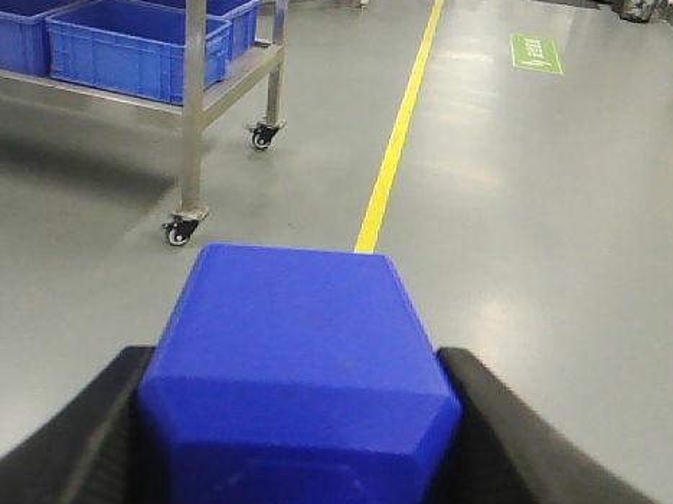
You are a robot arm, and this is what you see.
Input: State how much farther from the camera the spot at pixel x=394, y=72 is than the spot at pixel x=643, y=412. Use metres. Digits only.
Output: 1.85
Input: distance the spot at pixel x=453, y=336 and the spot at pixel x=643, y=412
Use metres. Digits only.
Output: 0.44
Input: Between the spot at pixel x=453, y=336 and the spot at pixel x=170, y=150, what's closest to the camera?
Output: spot at pixel x=453, y=336
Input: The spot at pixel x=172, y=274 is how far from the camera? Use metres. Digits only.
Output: 1.85
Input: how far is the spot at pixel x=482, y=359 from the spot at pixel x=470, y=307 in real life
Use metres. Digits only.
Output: 0.21
